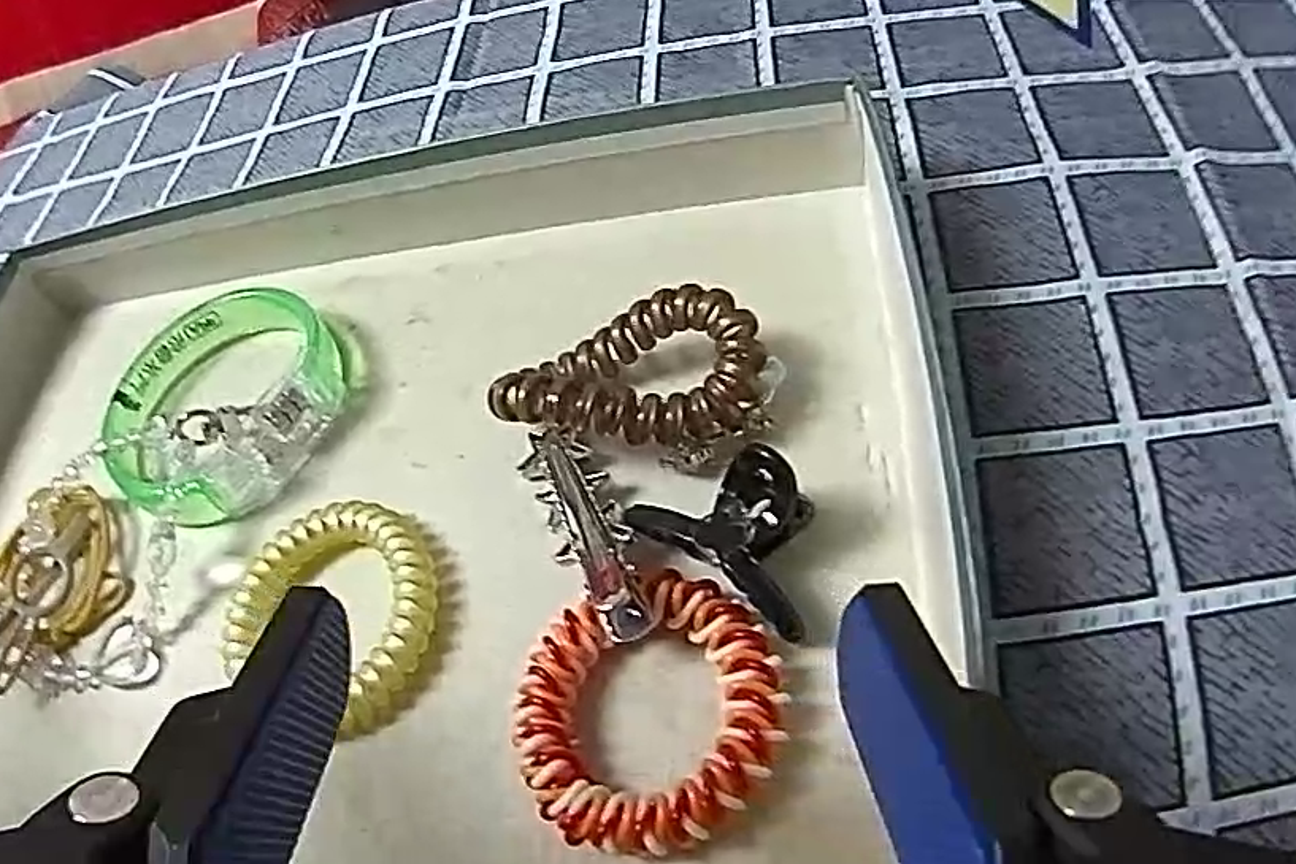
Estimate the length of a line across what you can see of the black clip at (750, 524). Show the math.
Physical size ≈ 2.4 cm
Endpoints: (720, 568), (791, 467)
Size in the image = √((791 - 720)² + (568 - 467)²) = 123 px
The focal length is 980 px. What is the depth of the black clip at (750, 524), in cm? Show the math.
Distance from the camera = focal length × physical size / size in the image = 980 × 2.4 / 123 = 19.1 cm
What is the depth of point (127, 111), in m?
0.424
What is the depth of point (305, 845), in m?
0.180
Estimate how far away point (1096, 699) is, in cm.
15.9
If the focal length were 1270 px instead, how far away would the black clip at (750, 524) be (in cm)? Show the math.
Distance from the camera = focal length × physical size / size in the image = 1270 × 2.4 / 123 = 24.8 cm
